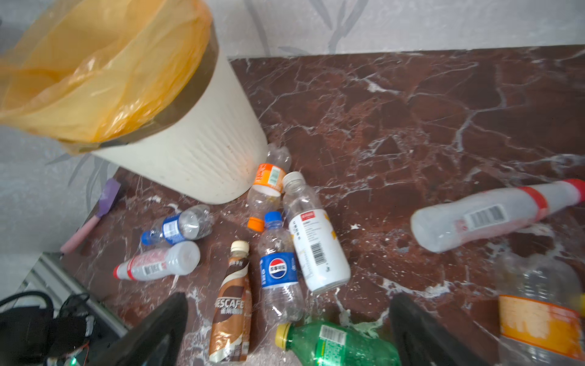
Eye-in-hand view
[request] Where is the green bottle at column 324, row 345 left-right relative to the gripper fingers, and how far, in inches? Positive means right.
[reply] 1.8
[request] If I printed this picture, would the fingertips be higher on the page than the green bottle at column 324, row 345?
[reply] yes
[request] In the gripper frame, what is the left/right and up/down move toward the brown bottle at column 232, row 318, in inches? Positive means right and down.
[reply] [-3.2, 8.4]
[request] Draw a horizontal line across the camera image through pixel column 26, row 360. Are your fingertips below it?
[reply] no
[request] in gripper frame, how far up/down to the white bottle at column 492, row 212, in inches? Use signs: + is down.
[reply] 2.2
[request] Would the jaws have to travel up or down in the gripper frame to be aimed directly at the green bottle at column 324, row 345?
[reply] down
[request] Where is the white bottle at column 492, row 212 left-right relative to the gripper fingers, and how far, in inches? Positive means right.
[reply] 10.0
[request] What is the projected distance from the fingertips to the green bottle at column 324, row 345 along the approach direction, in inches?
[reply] 3.2
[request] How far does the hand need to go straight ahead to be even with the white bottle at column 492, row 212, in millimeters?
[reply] 152
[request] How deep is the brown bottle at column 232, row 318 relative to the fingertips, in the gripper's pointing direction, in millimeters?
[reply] 127
